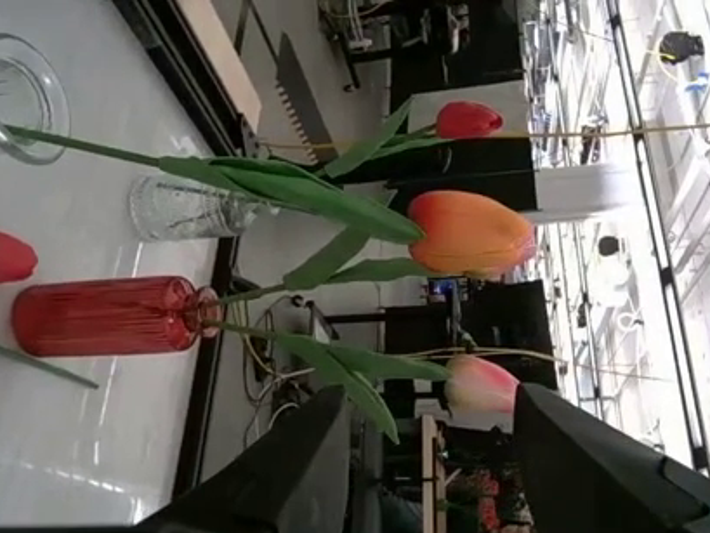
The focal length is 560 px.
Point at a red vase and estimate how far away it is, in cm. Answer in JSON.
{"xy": [125, 315], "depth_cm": 36.0}
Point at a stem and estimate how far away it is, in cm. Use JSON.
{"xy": [37, 136], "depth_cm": 23.1}
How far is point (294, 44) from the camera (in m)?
3.57
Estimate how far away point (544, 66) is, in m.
4.85
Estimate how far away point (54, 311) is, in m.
0.37
